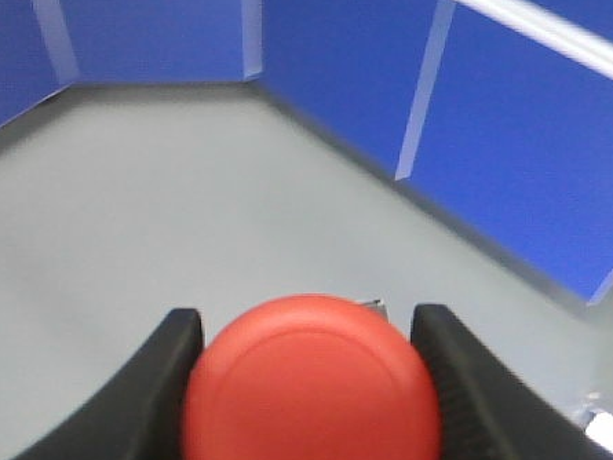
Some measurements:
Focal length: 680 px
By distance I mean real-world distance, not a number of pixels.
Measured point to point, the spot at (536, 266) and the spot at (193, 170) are 0.677 m apart.
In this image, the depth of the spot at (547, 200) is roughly 1.080 m.
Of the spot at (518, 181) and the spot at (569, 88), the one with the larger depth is the spot at (518, 181).
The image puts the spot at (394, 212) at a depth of 1.309 m.
